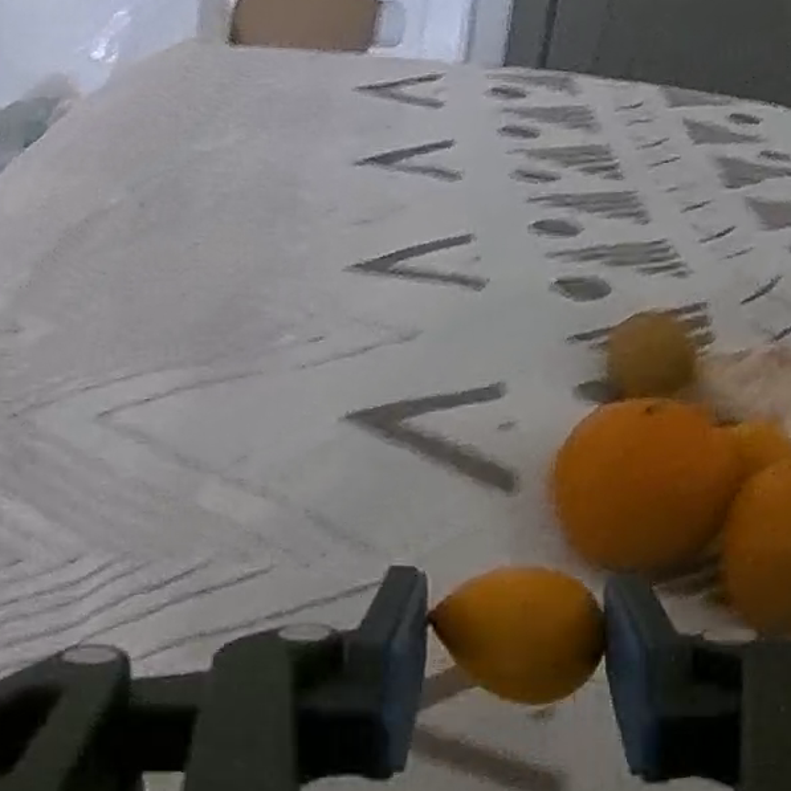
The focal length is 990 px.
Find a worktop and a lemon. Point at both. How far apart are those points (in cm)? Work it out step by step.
Worktop: at (107, 322), depth: about 26.8 cm
Lemon: at (517, 631), depth: about 13.2 cm
Difference in the image plane: about 12.8 cm
Depth difference = 26.8 - 13.2 = 13.6 cm
Straight-line distance = sqrt(difference in the image plane^2 + depth difference^2) = sqrt(12.8^2 + 13.6^2) = 18.7 cm
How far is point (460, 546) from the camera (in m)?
0.22
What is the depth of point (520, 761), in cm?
18.0
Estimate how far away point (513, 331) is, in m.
0.29
